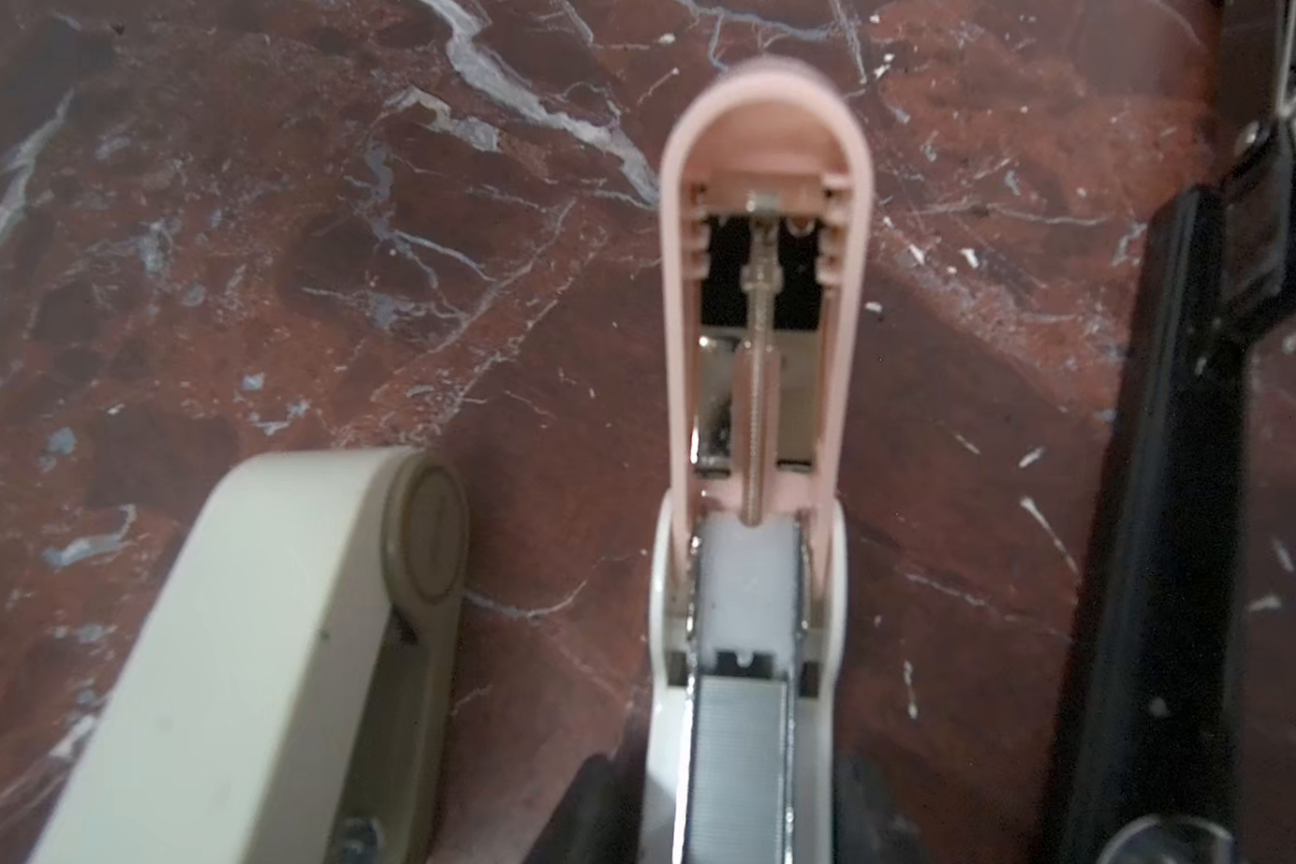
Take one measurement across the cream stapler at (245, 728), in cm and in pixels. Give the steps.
Real span ≈ 4.5 cm
Endpoints: (123, 668), (432, 821)
Span in the image = √((432 - 123)² + (821 - 668)²) = 345 px
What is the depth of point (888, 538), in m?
0.12
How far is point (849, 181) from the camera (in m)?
0.07
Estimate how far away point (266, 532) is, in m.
0.09
